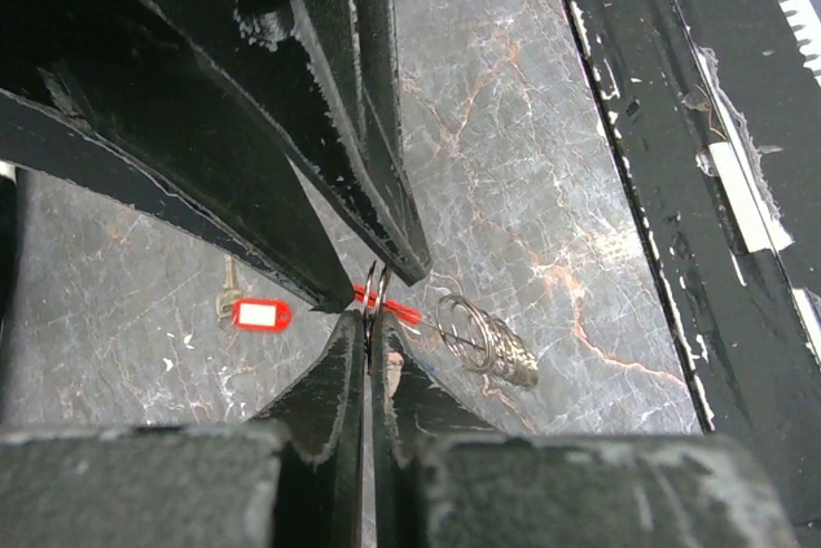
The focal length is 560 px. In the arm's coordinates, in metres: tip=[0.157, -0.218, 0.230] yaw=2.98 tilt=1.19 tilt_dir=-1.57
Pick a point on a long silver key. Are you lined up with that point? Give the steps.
Long silver key: pixel (232, 294)
Going straight down, the gripper lands at: (508, 375)
Error right in the image ≈ -0.203 m
Error up in the image ≈ 0.066 m
Image right, in the arm's axes = (cos(yaw), sin(yaw)) = (cos(2.98), sin(2.98)) = (-0.987, 0.161)
Image up, in the arm's axes = (-sin(yaw), cos(yaw)) = (-0.161, -0.987)
Move = error right × image right + error up × image up = -0.203 × (-0.987, 0.161) + 0.066 × (-0.161, -0.987) = (0.190, -0.098) m
Target = tip + move = (0.157, -0.218) + (0.190, -0.098) = (0.347, -0.316) m
Distance to move = √(0.190² + (-0.098)²) = 0.214 m
Lined up (within 0.02 m)? 0.214 ≥ 0.02, so no
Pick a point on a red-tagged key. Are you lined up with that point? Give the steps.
Red-tagged key: pixel (263, 314)
Going straight down, the gripper lands at: (508, 375)
Error right in the image ≈ -0.173 m
Error up in the image ≈ 0.049 m
Image right, in the arm's axes = (cos(yaw), sin(yaw)) = (cos(2.98), sin(2.98)) = (-0.987, 0.161)
Image up, in the arm's axes = (-sin(yaw), cos(yaw)) = (-0.161, -0.987)
Move = error right × image right + error up × image up = -0.173 × (-0.987, 0.161) + 0.049 × (-0.161, -0.987) = (0.163, -0.076) m
Target = tip + move = (0.157, -0.218) + (0.163, -0.076) = (0.320, -0.294) m
Distance to move = √(0.163² + (-0.076)²) = 0.180 m
Lined up (within 0.02 m)? 0.180 ≥ 0.02, so no
